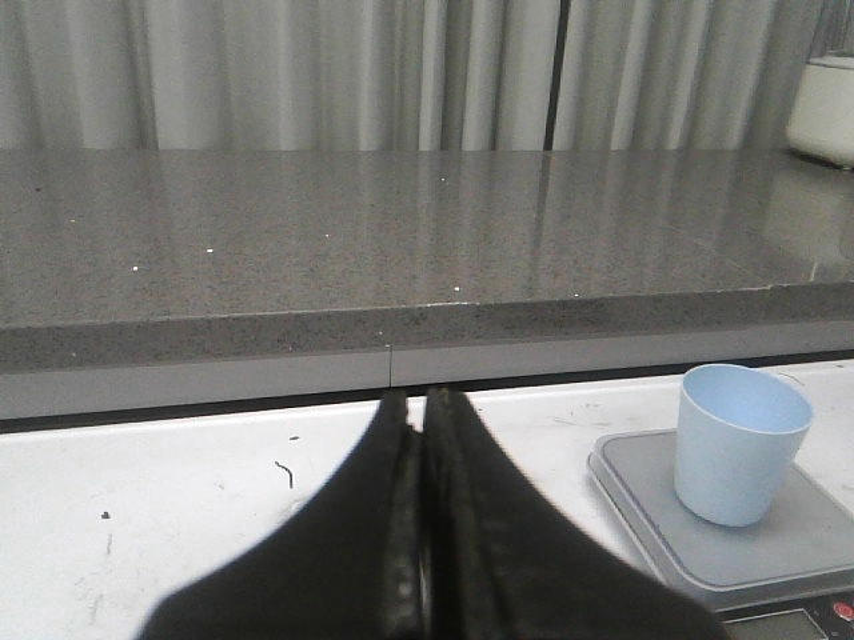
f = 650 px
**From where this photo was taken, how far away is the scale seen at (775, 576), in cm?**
39.0cm

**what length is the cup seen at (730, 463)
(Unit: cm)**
10.0cm

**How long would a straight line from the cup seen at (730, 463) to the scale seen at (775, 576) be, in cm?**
7.0cm

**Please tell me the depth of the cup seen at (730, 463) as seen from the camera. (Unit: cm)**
39.5cm

